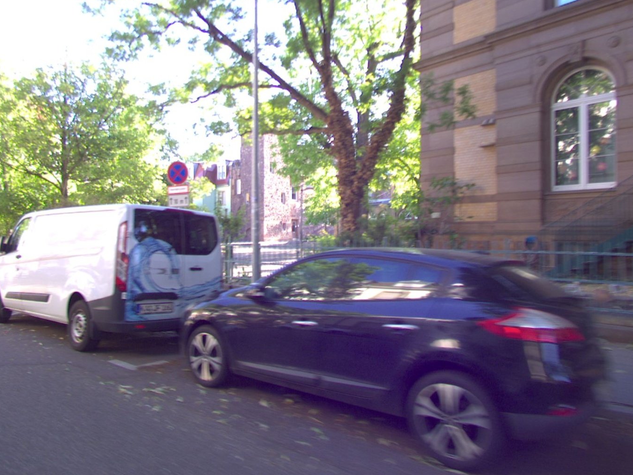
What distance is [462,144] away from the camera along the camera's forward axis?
14056 millimetres

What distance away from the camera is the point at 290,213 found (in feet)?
179

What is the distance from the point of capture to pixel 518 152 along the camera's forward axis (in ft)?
41.3

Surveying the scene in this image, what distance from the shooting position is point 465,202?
46.0 ft

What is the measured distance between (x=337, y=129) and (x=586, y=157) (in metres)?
6.33

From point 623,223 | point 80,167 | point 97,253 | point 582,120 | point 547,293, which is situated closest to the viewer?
point 547,293

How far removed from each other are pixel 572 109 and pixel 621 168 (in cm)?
231

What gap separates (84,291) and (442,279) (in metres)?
4.67

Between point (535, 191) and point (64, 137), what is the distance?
17.8 m

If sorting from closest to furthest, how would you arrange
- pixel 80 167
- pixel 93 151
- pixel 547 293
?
pixel 547 293 < pixel 80 167 < pixel 93 151

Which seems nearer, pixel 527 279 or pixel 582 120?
pixel 527 279

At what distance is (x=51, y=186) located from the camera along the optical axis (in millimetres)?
18644

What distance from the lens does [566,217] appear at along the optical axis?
12.0m

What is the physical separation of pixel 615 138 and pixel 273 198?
41.7 m

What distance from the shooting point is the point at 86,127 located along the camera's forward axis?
1894 cm

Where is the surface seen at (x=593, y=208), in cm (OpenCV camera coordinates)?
(670, -70, 1157)

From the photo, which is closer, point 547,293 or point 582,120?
point 547,293

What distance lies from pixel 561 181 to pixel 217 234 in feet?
32.5

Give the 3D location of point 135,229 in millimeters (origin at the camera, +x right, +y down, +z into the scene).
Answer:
(-2318, -97, 5864)

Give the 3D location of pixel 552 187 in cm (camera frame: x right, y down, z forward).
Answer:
(610, -126, 1234)

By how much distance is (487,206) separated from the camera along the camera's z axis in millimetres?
13540

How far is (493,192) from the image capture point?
13.4 meters
